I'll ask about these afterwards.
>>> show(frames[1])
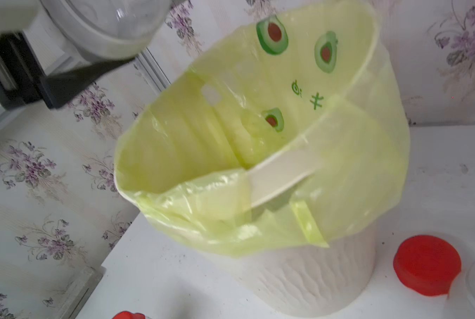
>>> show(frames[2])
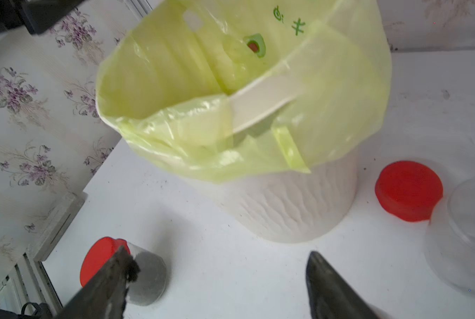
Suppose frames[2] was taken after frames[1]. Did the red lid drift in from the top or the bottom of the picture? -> the bottom
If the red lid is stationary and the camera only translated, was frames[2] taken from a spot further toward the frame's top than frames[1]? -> no
